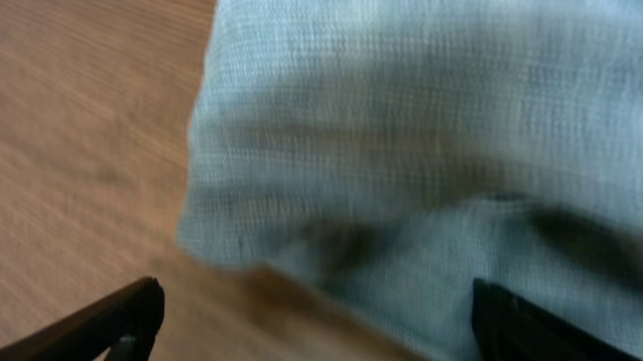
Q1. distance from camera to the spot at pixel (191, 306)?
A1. I'd say 12.8 cm.

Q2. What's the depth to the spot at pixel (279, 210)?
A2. Its depth is about 9.1 cm.

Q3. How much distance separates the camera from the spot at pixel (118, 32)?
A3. About 16.7 cm.

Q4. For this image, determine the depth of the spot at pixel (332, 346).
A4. Estimated at 11.0 cm.

